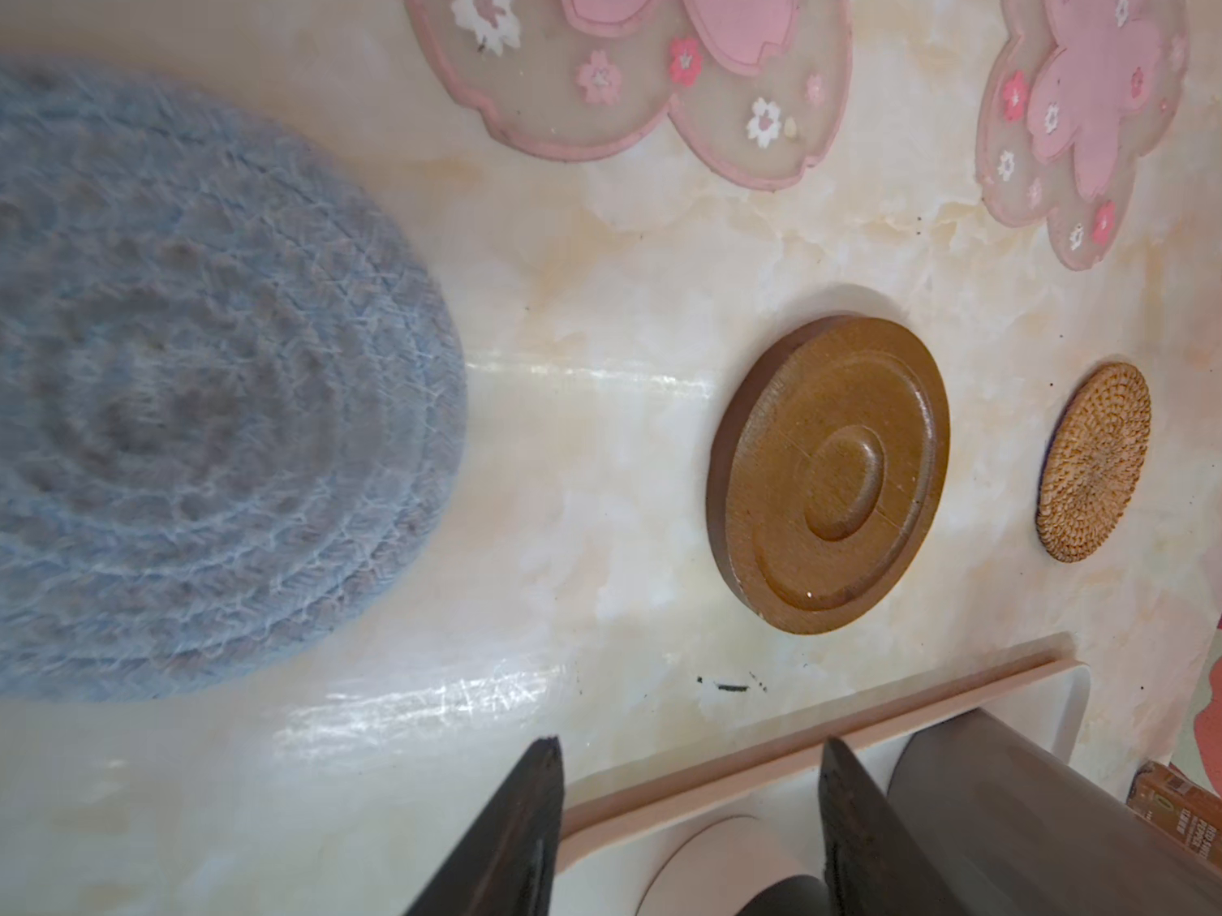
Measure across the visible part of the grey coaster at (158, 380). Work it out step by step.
Physical size: about 10.7 cm
Opposite edges: (194, 91), (194, 689)
Size in the image = 689 - 91 = 598 px
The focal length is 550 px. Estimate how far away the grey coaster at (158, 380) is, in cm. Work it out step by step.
Depth = focal length * physical size / size in the image = 550 * 10.7 / 598 = 9.8 cm
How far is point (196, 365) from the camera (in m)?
0.10
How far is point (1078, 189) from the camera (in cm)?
24.0
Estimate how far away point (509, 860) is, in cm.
6.9
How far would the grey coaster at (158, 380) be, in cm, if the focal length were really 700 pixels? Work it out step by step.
Depth = focal length * physical size / size in the image = 700 * 10.7 / 598 = 12.5 cm
